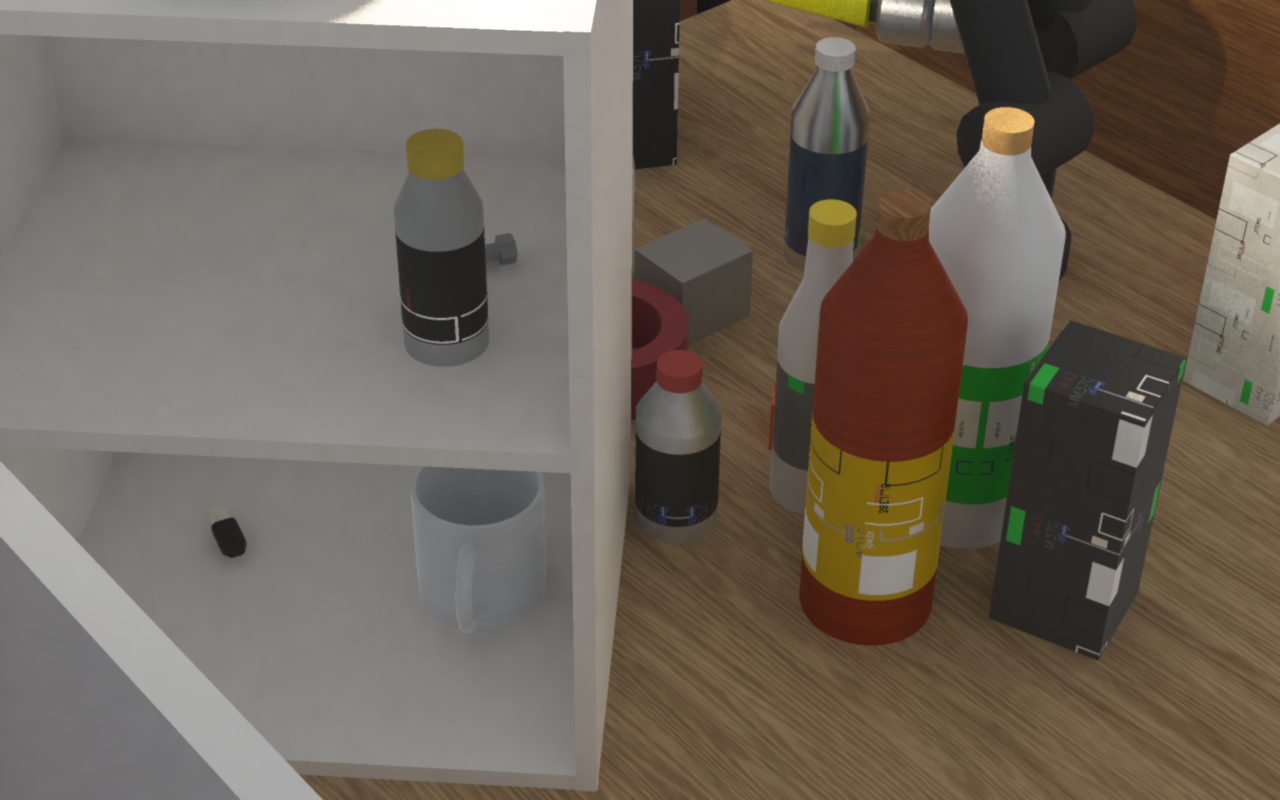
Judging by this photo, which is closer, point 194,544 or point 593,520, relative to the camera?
point 593,520

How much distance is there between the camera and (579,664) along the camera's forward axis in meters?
1.210

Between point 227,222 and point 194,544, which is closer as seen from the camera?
point 227,222

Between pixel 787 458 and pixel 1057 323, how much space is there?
1.039 ft

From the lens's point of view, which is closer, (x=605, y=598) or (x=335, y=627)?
(x=605, y=598)

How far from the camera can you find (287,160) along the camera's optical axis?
4.398 feet

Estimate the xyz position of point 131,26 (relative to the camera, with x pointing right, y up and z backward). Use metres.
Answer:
(-0.233, 0.171, -0.973)

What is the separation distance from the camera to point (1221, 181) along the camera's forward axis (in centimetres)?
193.7

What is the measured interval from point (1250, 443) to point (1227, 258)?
137mm

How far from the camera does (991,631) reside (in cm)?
138.5

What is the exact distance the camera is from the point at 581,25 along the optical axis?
3.161 feet

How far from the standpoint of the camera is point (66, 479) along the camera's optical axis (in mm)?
1397

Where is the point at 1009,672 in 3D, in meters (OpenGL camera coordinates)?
(0.236, -0.174, -1.356)

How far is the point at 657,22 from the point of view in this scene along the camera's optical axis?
1.740m

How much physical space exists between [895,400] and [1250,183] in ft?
1.252

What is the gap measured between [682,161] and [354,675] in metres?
0.665

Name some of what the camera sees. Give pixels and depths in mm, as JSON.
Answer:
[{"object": "block", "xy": [700, 275], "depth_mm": 1594}]

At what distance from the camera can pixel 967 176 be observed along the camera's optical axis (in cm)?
131.0
